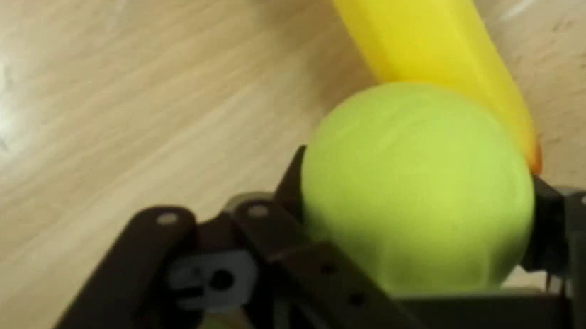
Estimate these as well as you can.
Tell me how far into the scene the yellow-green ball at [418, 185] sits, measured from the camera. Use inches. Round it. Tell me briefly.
Approximately 5 inches.
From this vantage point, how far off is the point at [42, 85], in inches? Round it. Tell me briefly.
Roughly 7 inches.
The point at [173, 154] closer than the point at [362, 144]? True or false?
false
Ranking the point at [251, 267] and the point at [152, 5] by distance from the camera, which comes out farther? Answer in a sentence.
It would be the point at [152, 5].
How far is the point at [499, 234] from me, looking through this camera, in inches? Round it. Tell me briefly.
5 inches or so.
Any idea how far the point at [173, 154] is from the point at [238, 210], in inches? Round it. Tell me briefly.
About 3 inches apart.
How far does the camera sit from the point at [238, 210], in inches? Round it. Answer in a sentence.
It's roughly 5 inches from the lens.
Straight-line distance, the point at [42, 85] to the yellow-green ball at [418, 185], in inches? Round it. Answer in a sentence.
That's roughly 5 inches.
